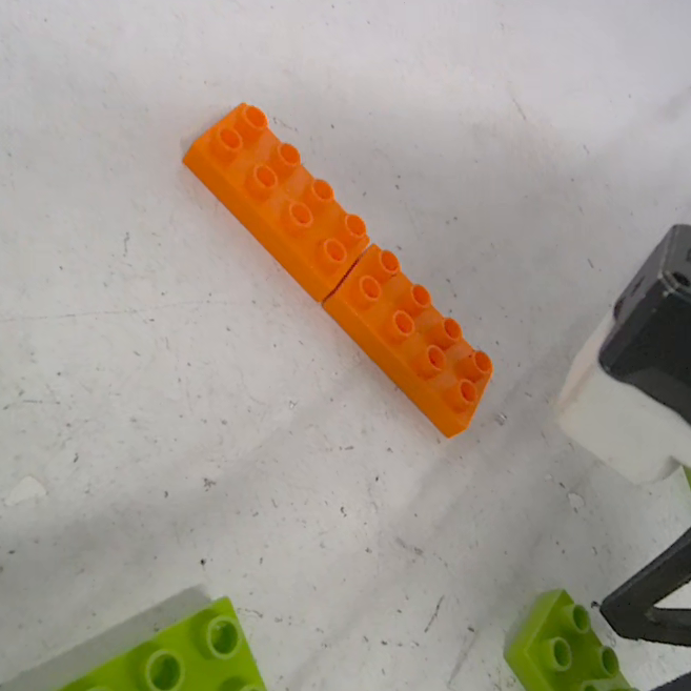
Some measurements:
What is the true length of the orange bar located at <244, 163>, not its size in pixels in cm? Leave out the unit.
6.1

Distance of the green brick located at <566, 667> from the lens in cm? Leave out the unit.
22.2

